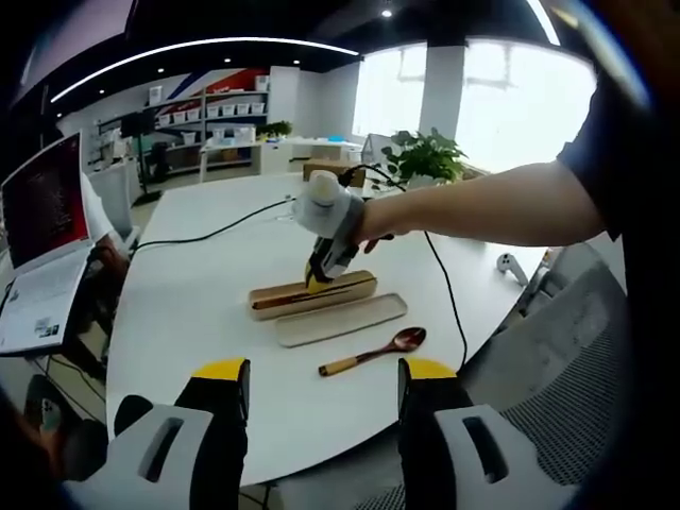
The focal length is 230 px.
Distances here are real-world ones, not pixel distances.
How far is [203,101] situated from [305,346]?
4.971 metres

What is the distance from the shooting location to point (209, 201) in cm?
73.7

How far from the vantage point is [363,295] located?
0.409 m

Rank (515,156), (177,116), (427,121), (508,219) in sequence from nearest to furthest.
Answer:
(508,219)
(515,156)
(427,121)
(177,116)

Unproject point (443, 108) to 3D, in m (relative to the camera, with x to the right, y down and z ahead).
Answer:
(1.301, -1.855, 2.087)

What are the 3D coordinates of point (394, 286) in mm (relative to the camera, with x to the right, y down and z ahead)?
(114, 54, 441)

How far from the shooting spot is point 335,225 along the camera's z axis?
275 millimetres

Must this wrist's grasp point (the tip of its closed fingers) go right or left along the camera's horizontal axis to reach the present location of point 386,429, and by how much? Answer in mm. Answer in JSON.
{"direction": "right", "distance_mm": 62}

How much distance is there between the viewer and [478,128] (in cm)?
181.2

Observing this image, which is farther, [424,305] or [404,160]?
[404,160]

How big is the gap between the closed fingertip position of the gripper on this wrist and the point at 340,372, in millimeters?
189

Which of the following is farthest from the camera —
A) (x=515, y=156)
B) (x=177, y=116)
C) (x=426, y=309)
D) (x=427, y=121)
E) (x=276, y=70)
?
(x=276, y=70)

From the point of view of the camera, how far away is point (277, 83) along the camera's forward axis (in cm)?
351.3

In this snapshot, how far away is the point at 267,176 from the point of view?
1.017 metres

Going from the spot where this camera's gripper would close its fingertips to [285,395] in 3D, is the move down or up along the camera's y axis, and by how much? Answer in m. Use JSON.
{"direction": "down", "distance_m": 0.124}

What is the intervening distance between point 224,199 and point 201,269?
0.434 meters

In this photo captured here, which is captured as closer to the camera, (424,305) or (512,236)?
(512,236)

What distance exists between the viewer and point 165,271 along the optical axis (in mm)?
398

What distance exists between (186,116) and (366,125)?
3.562m

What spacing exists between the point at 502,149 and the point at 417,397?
2.609 metres

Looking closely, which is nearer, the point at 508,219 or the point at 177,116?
the point at 508,219

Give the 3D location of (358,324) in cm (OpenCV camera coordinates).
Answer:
(3.3, 10.6, 35.3)

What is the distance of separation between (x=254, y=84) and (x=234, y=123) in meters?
0.957

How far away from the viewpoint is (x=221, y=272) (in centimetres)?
42.3

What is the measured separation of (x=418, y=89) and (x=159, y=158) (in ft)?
15.146

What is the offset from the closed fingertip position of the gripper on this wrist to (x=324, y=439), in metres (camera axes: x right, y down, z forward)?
(-0.013, 0.161, 0.077)

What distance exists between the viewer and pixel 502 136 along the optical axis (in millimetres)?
1611
